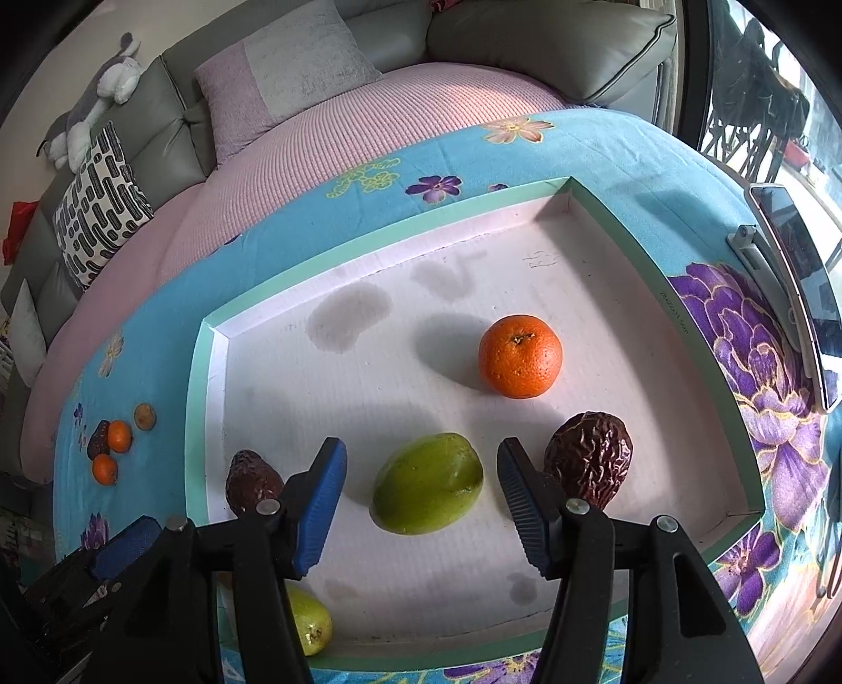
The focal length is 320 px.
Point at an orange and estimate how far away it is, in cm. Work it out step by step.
Pixel: (519, 350)
Edge pixels: (478, 356), (562, 356)
Apparent size = 562 - 478 = 84 px
True size ≈ 3.8 cm
Distance = focal length · true size / apparent size = 320 · 3.8 / 84 = 14.5 cm
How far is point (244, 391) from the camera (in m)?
0.204
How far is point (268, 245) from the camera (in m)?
0.279
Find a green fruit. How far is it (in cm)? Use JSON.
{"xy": [428, 483], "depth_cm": 11.6}
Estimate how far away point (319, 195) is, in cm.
29.7
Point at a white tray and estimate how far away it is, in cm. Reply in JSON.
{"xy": [355, 345], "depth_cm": 19.5}
